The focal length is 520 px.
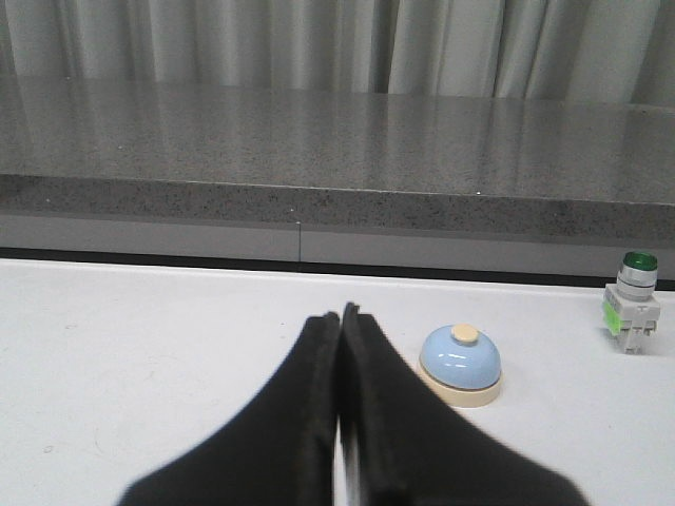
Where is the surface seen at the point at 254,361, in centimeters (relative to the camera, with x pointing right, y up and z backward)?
(-6.7, -10.5, -41.2)

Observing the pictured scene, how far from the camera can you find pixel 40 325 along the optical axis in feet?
1.464

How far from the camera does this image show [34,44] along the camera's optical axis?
3.643ft

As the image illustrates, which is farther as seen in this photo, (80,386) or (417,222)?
(417,222)

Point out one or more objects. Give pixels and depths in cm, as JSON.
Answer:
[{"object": "bell", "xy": [461, 364], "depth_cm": 37.2}]

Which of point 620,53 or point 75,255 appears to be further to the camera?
point 620,53

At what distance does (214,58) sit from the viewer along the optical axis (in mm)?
1114

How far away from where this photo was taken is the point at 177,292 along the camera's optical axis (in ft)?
1.653

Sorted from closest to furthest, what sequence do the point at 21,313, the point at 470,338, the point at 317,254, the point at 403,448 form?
1. the point at 403,448
2. the point at 470,338
3. the point at 21,313
4. the point at 317,254

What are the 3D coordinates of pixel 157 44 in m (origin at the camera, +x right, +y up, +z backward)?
(-0.378, 0.386, -1.089)

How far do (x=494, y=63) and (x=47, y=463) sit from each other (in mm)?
1029

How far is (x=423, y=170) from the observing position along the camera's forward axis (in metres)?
0.573

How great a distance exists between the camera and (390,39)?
1.090 meters

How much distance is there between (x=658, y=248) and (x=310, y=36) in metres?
0.797

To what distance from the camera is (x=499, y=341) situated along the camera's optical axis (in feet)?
1.476

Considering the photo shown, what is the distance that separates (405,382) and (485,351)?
0.313 metres

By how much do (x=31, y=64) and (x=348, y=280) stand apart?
98.1 cm

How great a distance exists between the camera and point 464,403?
37.3 cm
